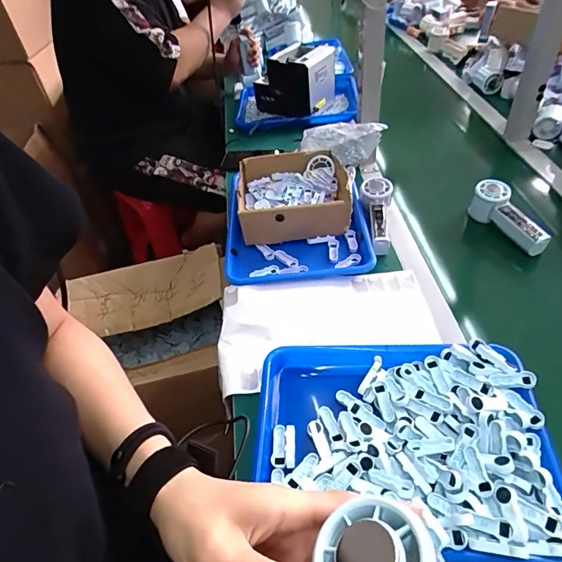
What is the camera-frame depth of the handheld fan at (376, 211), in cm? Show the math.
Edge pixels: (376, 176), (376, 255)
Physical size across the view ≈ 14.3 cm
Apparent size = 255 − 176 = 79 px
Focal length ≈ 410 px
Depth = focal length × physical size ÷ apparent size = 410 × 14.3 ÷ 79 = 74.2 cm
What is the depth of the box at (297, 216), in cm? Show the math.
Edge pixels: (237, 199), (352, 199)
Physical size across the view ≈ 22.2 cm
Apparent size = 352 − 237 = 115 px
Depth = focal length × physical size ÷ apparent size = 410 × 22.2 ÷ 115 = 79.1 cm
